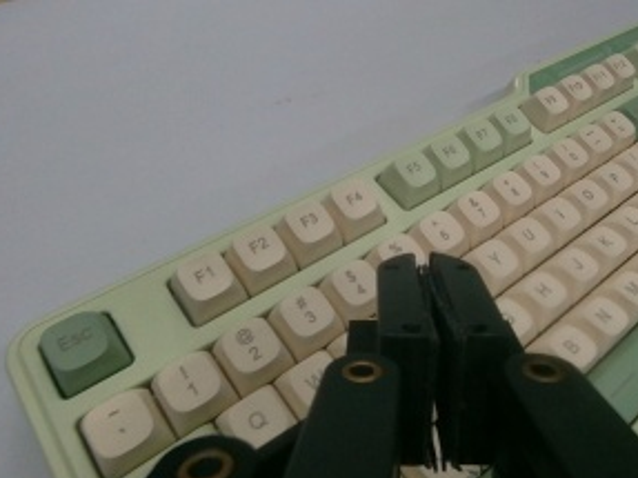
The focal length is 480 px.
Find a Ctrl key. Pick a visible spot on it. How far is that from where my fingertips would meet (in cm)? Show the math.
Where the fingertips would meet: at (412, 299), depth: about 11.4 cm
Ctrl key: at (85, 350), depth: about 12.8 cm
Ahead = object depth - fingertip depth = 12.8 - 11.4 = 1.4 cm
Right of the fingertips: about -8.6 cm
Down from the fingertips: about 1.5 cm
Straight-line distance = sqrt(ahead^2 + right^2 + down^2) = sqrt(1.4^2 + (-8.6)^2 + 1.5^2) = 8.8 cm
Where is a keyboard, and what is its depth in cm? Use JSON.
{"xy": [627, 192], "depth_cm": 20.2}
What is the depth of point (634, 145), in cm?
21.7
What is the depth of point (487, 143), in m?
0.198
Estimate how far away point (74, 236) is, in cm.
19.7
